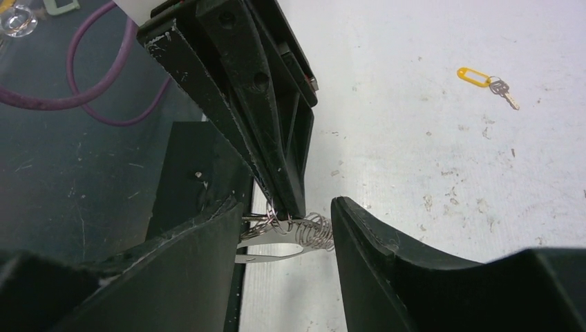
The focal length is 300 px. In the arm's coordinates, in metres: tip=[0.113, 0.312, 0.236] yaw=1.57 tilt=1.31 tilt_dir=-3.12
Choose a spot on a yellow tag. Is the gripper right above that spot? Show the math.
Yellow tag: pixel (473, 76)
Going straight down, the gripper lands at: (289, 215)
Error right in the picture: about 0.261 m
Error up in the picture: about 0.266 m
Picture right, in the arm's axes = (cos(yaw), sin(yaw)) = (cos(1.57), sin(1.57)) = (0.001, 1.000)
Picture up, in the arm's axes = (-sin(yaw), cos(yaw)) = (-1.000, 0.001)
Move = error right * picture right + error up * picture up = 0.261 * (0.001, 1.000) + 0.266 * (-1.000, 0.001) = (-0.266, 0.261) m
Goal = tip + move = (0.113, 0.312) + (-0.266, 0.261) = (-0.153, 0.573) m
Distance to move = sqrt((-0.266)^2 + 0.261^2) = 0.373 m
Lined up (within 0.02 m)? 0.373 >= 0.02, so no
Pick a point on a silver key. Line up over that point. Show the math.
Silver key: pixel (499, 86)
Going straight down, the gripper lands at: (289, 215)
Error right in the picture: about 0.294 m
Error up in the picture: about 0.245 m
Picture right, in the arm's axes = (cos(yaw), sin(yaw)) = (cos(1.57), sin(1.57)) = (0.001, 1.000)
Picture up, in the arm's axes = (-sin(yaw), cos(yaw)) = (-1.000, 0.001)
Move = error right * picture right + error up * picture up = 0.294 * (0.001, 1.000) + 0.245 * (-1.000, 0.001) = (-0.245, 0.294) m
Goal = tip + move = (0.113, 0.312) + (-0.245, 0.294) = (-0.132, 0.606) m
Distance to move = sqrt((-0.245)^2 + 0.294^2) = 0.383 m
Lined up to begin with (within 0.02 m)? 0.383 >= 0.02, so no
